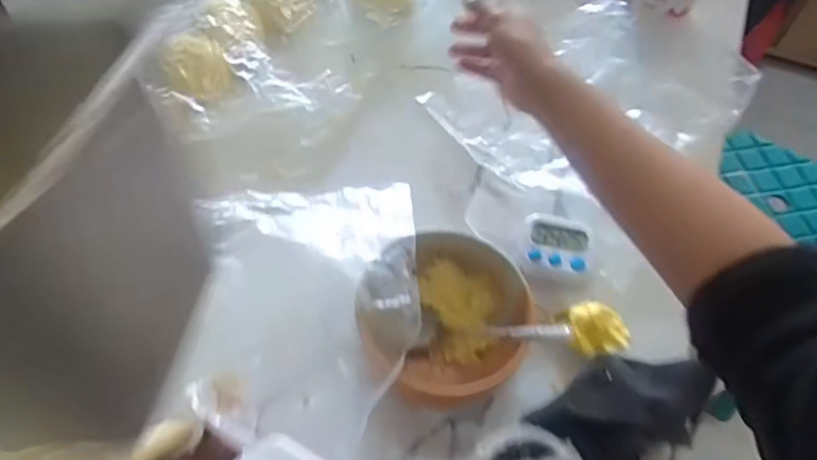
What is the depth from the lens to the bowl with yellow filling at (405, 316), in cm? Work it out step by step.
Edge pixels: (356, 315), (533, 315)
Actual size across the line of sight ≈ 13.8 cm
Size in the image = 533 − 356 = 177 px
Focal length ≈ 630 px
Depth = focal length × actual size ÷ size in the image = 630 × 13.8 ÷ 177 = 49.1 cm
